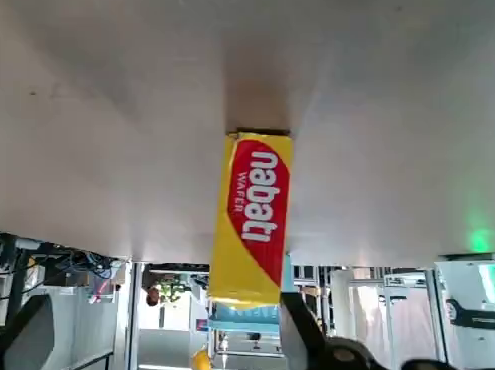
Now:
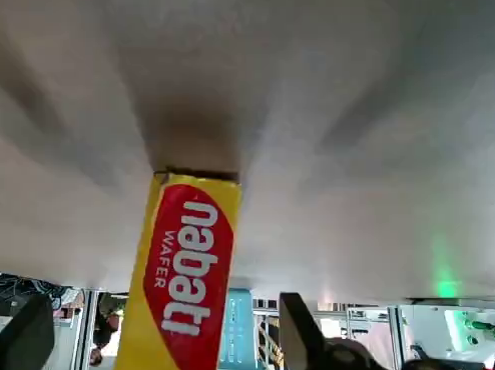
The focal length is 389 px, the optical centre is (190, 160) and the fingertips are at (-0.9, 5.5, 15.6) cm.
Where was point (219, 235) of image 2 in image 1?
[279, 174]
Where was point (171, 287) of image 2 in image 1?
[247, 211]
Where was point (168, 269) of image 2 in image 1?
[244, 199]
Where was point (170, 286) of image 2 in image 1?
[246, 210]
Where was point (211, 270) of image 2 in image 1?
[275, 198]
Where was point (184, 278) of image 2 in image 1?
[256, 204]
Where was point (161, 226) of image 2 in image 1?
[237, 169]
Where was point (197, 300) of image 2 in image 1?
[266, 218]
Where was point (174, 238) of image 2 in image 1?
[247, 177]
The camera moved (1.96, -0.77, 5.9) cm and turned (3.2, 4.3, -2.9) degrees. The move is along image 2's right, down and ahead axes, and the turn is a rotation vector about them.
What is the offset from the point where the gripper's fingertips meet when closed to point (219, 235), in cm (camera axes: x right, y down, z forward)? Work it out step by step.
In image 1: (279, 174)
Lens distortion: small
Without the rotation = (279, 174) rotated by (-3.2, -4.3, 2.9) degrees = (248, 199)
Disparity in y = 199 - 235 = -36 px
Pixels from centre = 199 - 160 = 39 px
Depth = (focal length * move down - pixels from centre * move ahead) / disparity = (389 * (-0.77) - 39 * 5.9) / (-36) = (-299.53 - 230.1) / (-36) = -529.63 / (-36) = 14.7 cm
Right of the camera = (x - centre x) * depth / focal length = (219 - 190) * 14.7 / 389 = 1.1 cm
Down from the camera = (y - centre y) * depth / focal length = (235 - 160) * 14.7 / 389 = 2.8 cm
Offset = (right, down, depth) - fingertips = (1.1, 2.8, 14.7) - (-0.9, 5.5, 15.6) = (2.0, -2.7, -0.9) cm
Between the fingers? no
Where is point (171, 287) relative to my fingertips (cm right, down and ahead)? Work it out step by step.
In image 1: (247, 211)
Lens distortion: small
Without the rotation = (247, 211) rotated by (-3.2, -4.3, 2.9) degrees = (215, 235)
Disparity in y = 235 - 287 = -52 px
Pixels from centre = 235 - 160 = 75 px
Depth = (focal length * move down - pixels from centre * move ahead) / disparity = (389 * (-0.77) - 75 * 5.9) / (-52) = (-299.53 - 442.5) / (-52) = -742.03 / (-52) = 14.3 cm
Right of the camera = (x - centre x) * depth / focal length = (171 - 190) * 14.3 / 389 = -0.7 cm
Down from the camera = (y - centre y) * depth / focal length = (287 - 160) * 14.3 / 389 = 4.7 cm
Offset = (right, down, depth) - fingertips = (-0.7, 4.7, 14.3) - (-0.9, 5.5, 15.6) = (0.2, -0.8, -1.3) cm
Between the fingers? yes
